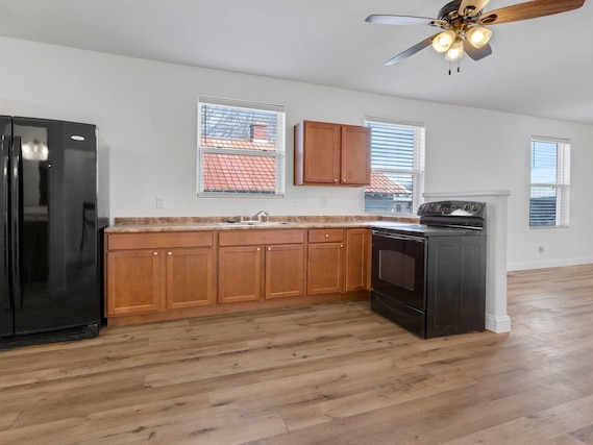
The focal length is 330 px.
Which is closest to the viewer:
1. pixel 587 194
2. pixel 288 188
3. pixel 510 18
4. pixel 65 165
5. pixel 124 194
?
pixel 510 18

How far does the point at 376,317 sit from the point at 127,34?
352cm

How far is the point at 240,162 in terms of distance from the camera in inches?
156

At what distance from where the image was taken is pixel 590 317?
3.23 metres

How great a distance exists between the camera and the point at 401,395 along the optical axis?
1.89 m

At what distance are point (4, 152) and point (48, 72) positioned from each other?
126cm

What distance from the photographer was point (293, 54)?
11.1 feet

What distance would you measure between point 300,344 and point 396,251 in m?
1.20

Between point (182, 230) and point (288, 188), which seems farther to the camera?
point (288, 188)

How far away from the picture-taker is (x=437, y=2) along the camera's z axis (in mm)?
2513

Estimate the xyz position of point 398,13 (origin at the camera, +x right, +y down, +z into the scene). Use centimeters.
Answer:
(82, -168, 265)

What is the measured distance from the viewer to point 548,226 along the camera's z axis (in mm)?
5855

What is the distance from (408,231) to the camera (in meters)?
2.87

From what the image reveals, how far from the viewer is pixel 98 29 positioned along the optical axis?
294 centimetres

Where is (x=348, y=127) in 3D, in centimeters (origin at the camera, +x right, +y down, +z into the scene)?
(63, -115, 401)

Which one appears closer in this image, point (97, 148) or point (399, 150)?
point (97, 148)

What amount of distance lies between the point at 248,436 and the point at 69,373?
4.46 feet

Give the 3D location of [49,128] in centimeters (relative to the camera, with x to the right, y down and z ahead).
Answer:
(-189, -72, 255)

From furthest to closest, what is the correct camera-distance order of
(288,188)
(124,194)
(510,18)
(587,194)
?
(587,194) > (288,188) > (124,194) > (510,18)

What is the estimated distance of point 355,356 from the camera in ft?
7.85

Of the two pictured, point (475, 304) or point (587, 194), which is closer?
point (475, 304)

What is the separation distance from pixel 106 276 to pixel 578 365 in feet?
12.1

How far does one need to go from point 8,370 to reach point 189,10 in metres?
2.89
